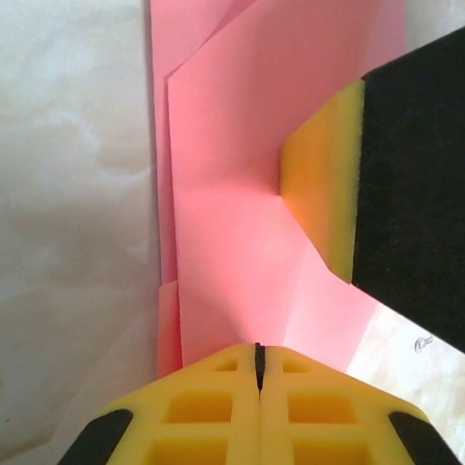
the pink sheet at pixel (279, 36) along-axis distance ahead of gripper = 4.9 cm.
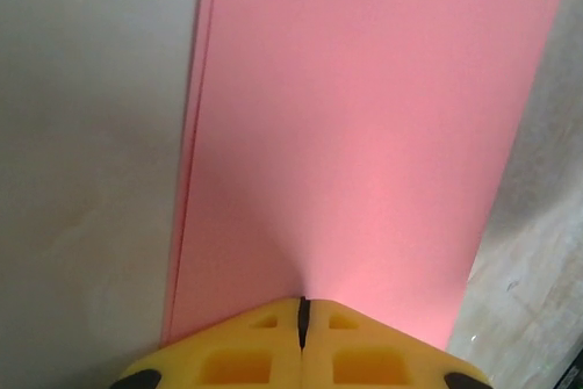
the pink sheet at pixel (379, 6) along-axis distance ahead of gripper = 1.3 cm.
